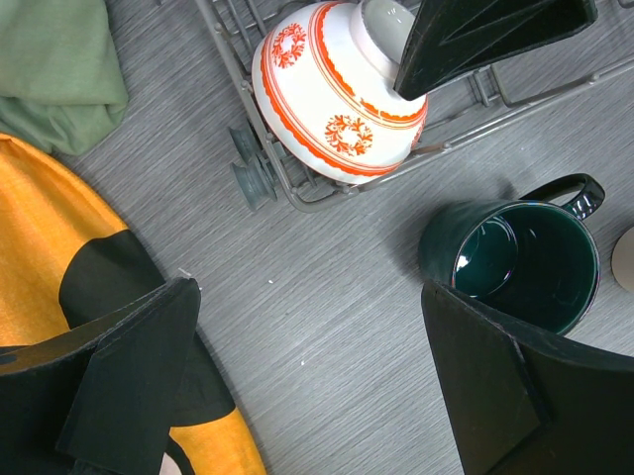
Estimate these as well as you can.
Prompt: Should the TCP slide left or right to align with the mug near (522, 256)? Format: JSON
Response: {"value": "right"}

Prompt: How far does the arm still need to advance before the fingertips are even with the mug near (522, 256)? Give it in centimeters. Format: JSON
Response: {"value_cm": 9.3}

Prompt: hmm, the dish rack near (269, 168)... left of my hand or right? Format: JSON
Response: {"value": "left"}

Prompt: How far is the fingertip position from the small red-orange patterned bowl near (324, 71)? Give it in centimeters. Format: JSON
Response: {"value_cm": 11.0}

Prompt: What's the approach distance from the fingertips to the dish rack near (269, 168)? Give it in centimeters. Format: JSON
Response: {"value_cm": 8.2}

